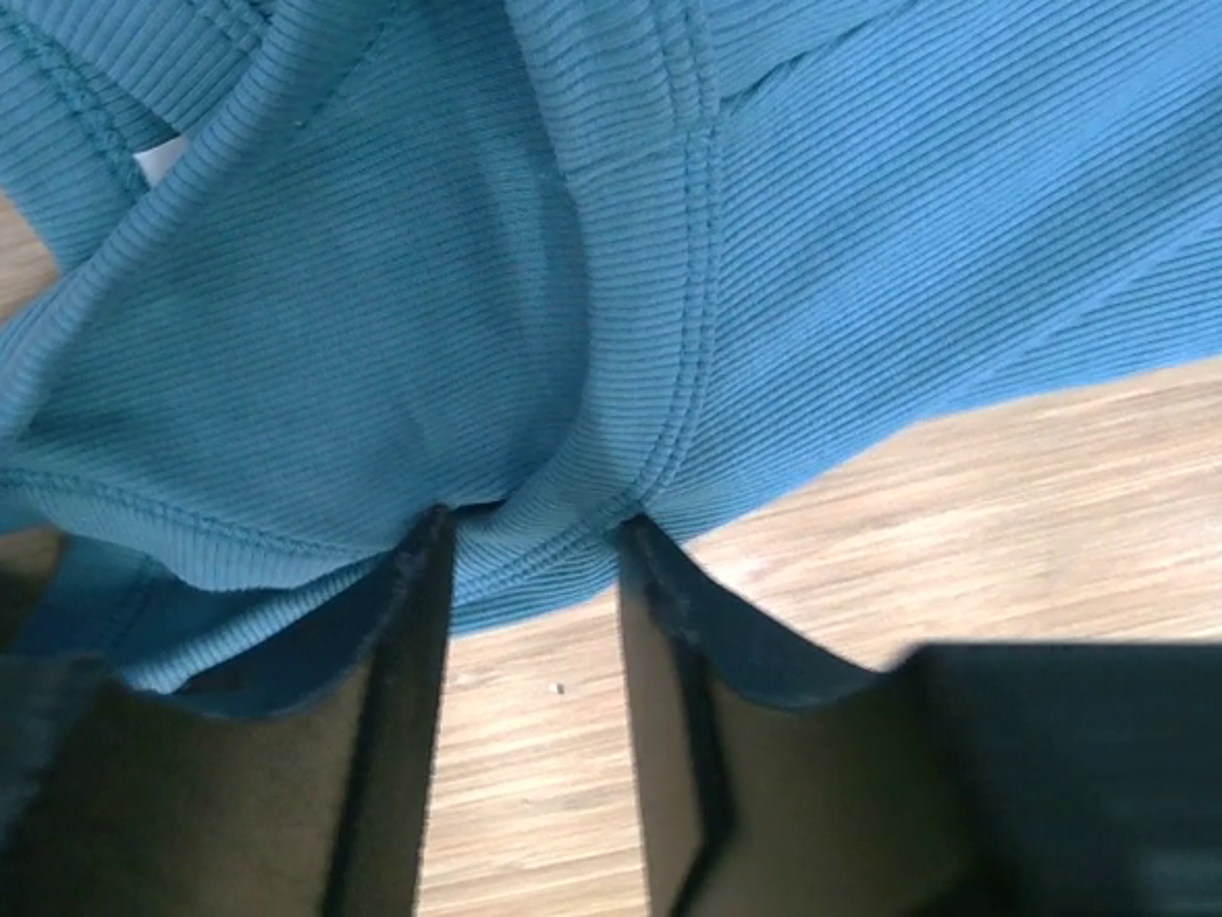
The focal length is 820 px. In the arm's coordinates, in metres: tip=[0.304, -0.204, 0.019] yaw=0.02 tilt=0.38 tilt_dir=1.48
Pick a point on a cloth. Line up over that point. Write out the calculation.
Cloth: pixel (560, 229)
Where the gripper would land: (540, 522)
Gap right in the image: about 0.003 m
Gap up in the image: about 0.054 m
Image right, in the arm's axes = (cos(yaw), sin(yaw)) = (cos(0.02), sin(0.02)) = (1.000, 0.020)
Image up, in the arm's axes = (-sin(yaw), cos(yaw)) = (-0.020, 1.000)
Move = gap right * image right + gap up * image up = 0.003 * (1.000, 0.020) + 0.054 * (-0.020, 1.000) = (0.002, 0.054) m
New position = tip + move = (0.304, -0.204) + (0.002, 0.054) = (0.306, -0.150) m
Length of the move = sqrt(0.002^2 + 0.054^2) = 0.054 m
Lined up already (within 0.02 m)? 0.054 >= 0.02, so no
